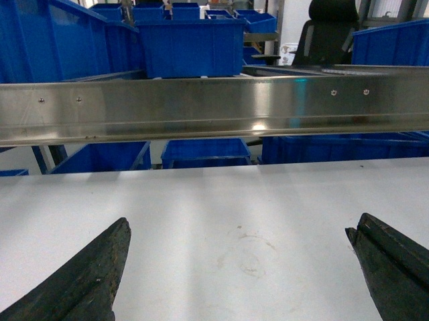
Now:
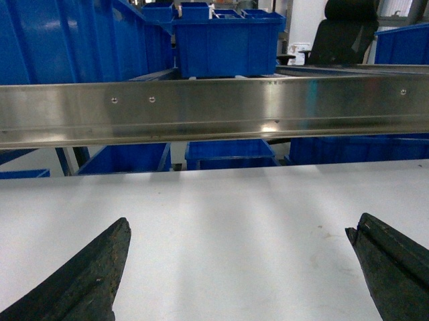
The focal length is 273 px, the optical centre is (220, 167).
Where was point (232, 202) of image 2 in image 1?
[159, 201]
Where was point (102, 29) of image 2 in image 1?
[36, 29]
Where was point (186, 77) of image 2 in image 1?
[151, 77]
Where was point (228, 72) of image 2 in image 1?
[194, 72]
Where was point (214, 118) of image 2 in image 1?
[142, 117]
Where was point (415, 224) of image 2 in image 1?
[334, 223]
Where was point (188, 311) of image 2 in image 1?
hidden
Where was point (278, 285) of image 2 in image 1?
[172, 282]
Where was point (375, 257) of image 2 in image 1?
on the gripper
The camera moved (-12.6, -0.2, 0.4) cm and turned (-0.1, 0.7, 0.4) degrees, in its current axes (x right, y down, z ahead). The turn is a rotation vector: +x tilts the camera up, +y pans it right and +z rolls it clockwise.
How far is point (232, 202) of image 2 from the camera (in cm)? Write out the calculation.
In image 1: (159, 201)
Lens distortion: small
Corrected for the turn = (159, 201) rotated by (0.1, -0.7, -0.4) degrees = (156, 201)
Shift in x = 156 - 232 = -76 px
Pixels from centre = 156 - 220 = -64 px
Depth = (focal length × move right - pixels from centre × move ahead) / shift = (273 × (-12.6) - (-64) × 0.4) / (-76) = (-3439.8 - (-25.6)) / (-76) = -3414.2 / (-76) = 44.9 cm
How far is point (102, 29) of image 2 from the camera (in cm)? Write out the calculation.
In image 1: (36, 29)
Lens distortion: small
Corrected for the turn = (36, 29) rotated by (0.1, -0.7, -0.4) degrees = (30, 29)
Shift in x = 30 - 102 = -72 px
Pixels from centre = 30 - 220 = -190 px
Depth = (focal length × move right - pixels from centre × move ahead) / shift = (273 × (-12.6) - (-190) × 0.4) / (-72) = (-3439.8 - (-76)) / (-72) = -3363.8 / (-72) = 46.7 cm
